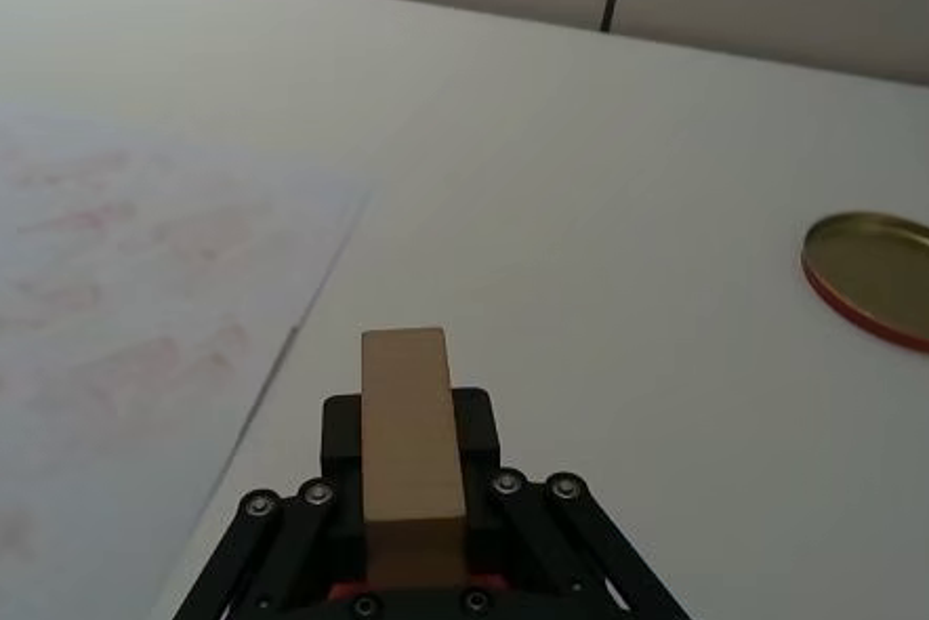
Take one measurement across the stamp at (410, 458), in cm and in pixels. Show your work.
Actual size ≈ 1.8 cm
Edges: (362, 461), (459, 456)
Size in pixels = sqrt((459 - 362)^2 + (461 - 456)^2) = 97 px
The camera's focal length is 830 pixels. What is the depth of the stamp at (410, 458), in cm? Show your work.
Distance = focal length * actual size / size in pixels = 830 * 1.8 / 97 = 15.4 cm
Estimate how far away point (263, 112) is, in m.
0.328
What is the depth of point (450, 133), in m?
0.322
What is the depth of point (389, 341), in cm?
16.9
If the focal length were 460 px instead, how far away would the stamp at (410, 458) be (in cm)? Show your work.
Distance = focal length * actual size / size in pixels = 460 * 1.8 / 97 = 8.5 cm
